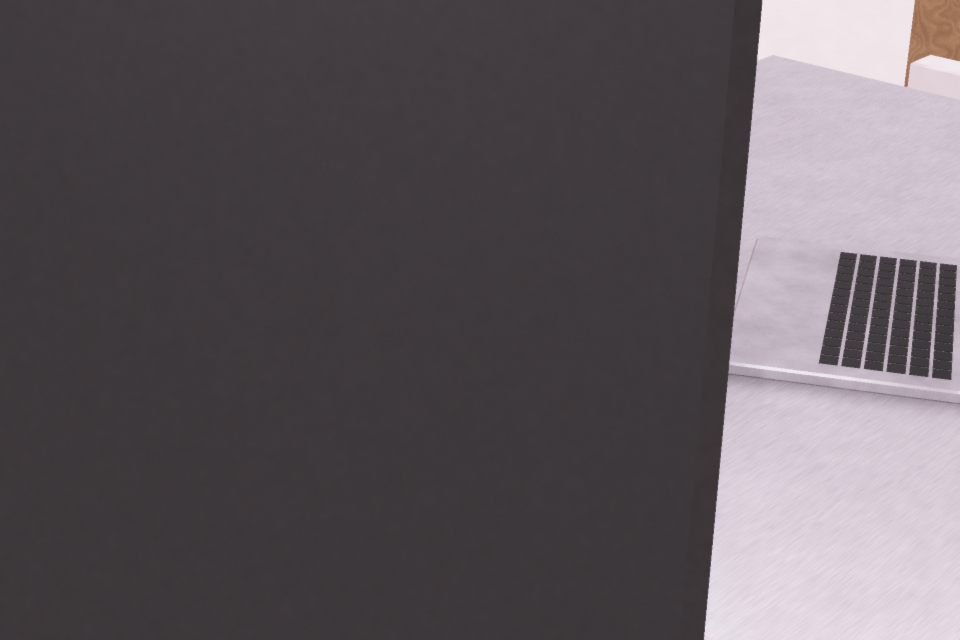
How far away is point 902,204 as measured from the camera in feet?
6.753

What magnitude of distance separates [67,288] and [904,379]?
817 mm

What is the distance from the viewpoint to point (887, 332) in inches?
67.78

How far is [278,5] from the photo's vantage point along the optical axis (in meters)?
0.894

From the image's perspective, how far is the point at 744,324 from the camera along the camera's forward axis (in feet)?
5.677

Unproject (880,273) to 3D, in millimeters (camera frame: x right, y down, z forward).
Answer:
(381, -44, 1847)

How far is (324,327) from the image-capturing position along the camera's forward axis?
3.085 feet

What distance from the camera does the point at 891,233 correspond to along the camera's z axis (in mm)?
1980

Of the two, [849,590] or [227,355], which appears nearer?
[227,355]

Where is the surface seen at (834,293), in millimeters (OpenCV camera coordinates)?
(328, -25, 1799)

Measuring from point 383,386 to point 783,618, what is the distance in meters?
0.494

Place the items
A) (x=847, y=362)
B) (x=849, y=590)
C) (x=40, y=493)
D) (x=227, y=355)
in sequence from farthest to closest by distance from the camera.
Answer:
(x=847, y=362) > (x=849, y=590) > (x=40, y=493) > (x=227, y=355)

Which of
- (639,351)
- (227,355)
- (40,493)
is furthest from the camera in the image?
(40,493)

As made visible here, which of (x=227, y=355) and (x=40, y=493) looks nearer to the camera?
(x=227, y=355)

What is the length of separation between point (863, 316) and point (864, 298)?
42 millimetres

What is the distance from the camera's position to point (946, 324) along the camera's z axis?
1.742m

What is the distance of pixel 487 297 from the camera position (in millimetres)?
863

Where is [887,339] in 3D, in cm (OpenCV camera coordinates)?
(35.9, 1.7, 171.0)

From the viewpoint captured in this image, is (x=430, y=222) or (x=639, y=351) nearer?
(x=639, y=351)

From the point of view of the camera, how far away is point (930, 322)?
5.723 ft

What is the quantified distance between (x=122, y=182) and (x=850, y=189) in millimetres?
1237

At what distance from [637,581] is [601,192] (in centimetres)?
17.7

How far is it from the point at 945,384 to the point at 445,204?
874 millimetres
